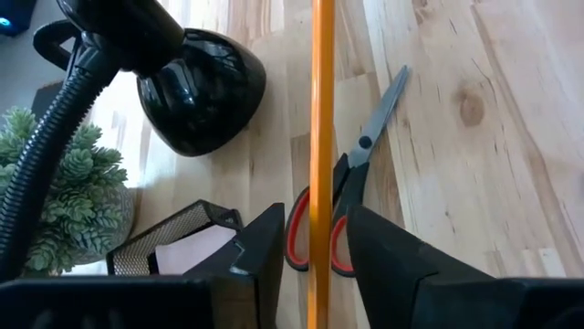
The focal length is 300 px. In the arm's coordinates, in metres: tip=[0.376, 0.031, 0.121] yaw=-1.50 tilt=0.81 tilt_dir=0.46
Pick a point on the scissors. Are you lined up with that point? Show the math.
Scissors: at (351, 167)
Going straight down, the gripper lands at: (374, 254)
Gap right in the picture ~ -0.010 m
Gap up in the picture ~ 0.071 m
Picture right, in the arm's axes = (cos(yaw), sin(yaw)) = (cos(-1.50), sin(-1.50)) = (0.071, -0.997)
Picture up, in the arm's axes = (-sin(yaw), cos(yaw)) = (0.997, 0.071)
Move = gap right * picture right + gap up * picture up = -0.010 * (0.071, -0.997) + 0.071 * (0.997, 0.071) = (0.070, 0.015) m
New position = tip + move = (0.376, 0.031) + (0.070, 0.015) = (0.446, 0.046) m
Length of the move = sqrt(0.070**2 + 0.015**2) = 0.072 m
Lined up (within 0.02 m)? 0.072 >= 0.02, so no
